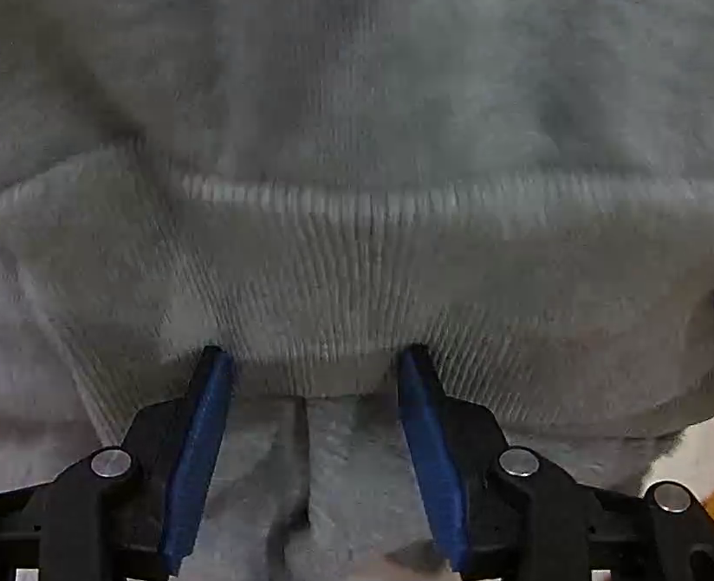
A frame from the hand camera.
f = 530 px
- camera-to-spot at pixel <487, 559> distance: 3 inches
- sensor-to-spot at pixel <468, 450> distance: 4 inches
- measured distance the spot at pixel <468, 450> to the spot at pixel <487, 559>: 1 inch
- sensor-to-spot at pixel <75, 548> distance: 2 inches
